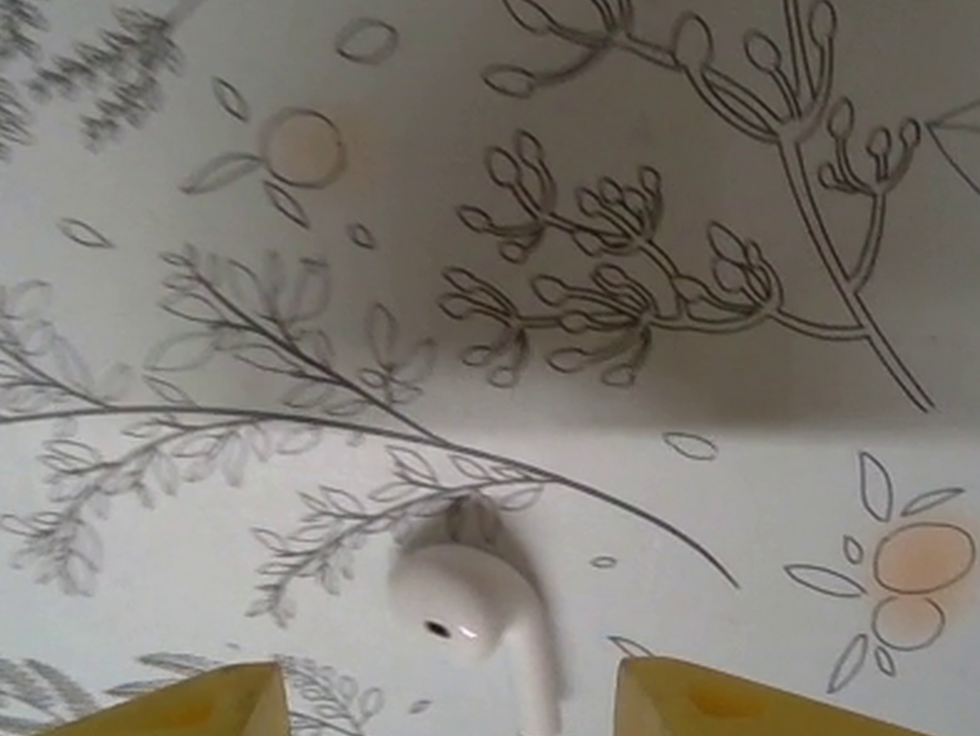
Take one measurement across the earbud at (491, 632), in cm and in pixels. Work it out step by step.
Physical size ≈ 1.3 cm
Endpoints: (466, 659), (534, 587)
Size in the image = √((534 − 466)² + (659 − 587)²) = 99 px
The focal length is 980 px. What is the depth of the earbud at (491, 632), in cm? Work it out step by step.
Distance = focal length × physical size ÷ size in the image = 980 × 1.3 ÷ 99 = 12.9 cm
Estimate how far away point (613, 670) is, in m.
0.133
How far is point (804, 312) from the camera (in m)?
0.114
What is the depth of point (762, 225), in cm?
11.1
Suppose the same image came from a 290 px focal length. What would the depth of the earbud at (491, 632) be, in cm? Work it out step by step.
Distance = focal length × physical size ÷ size in the image = 290 × 1.3 ÷ 99 = 3.8 cm
